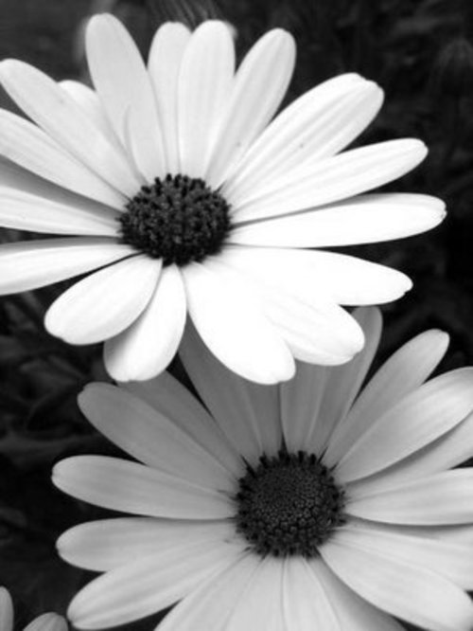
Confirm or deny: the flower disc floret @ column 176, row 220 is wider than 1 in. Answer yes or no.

No

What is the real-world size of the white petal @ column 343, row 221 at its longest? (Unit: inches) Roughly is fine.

1 in

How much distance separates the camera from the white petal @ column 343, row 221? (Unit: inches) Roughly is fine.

9 in

